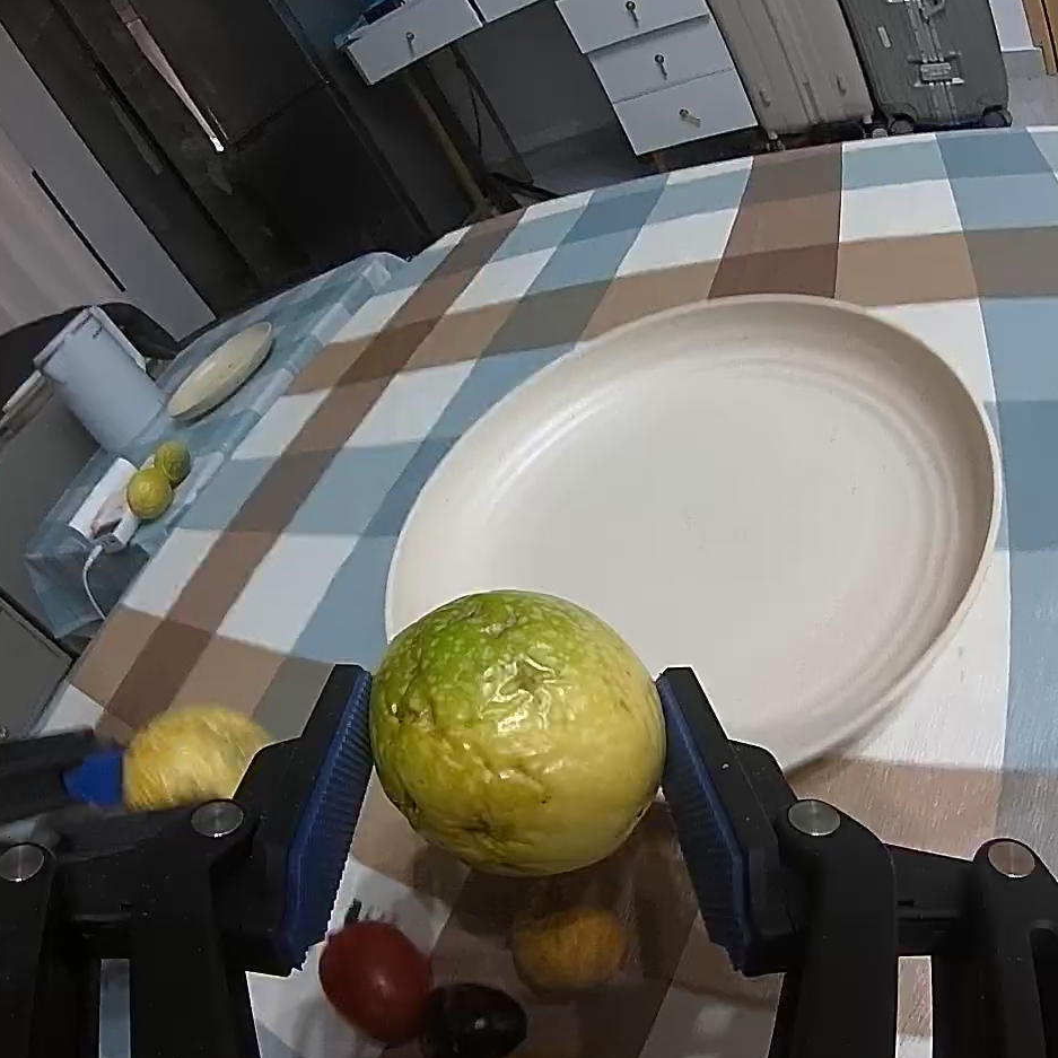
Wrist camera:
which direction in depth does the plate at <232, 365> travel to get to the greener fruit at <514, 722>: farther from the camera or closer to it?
closer
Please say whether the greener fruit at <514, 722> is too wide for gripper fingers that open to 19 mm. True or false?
true
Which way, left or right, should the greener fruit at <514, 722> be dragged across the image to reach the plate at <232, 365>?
left
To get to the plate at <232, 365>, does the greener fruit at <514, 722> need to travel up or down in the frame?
up
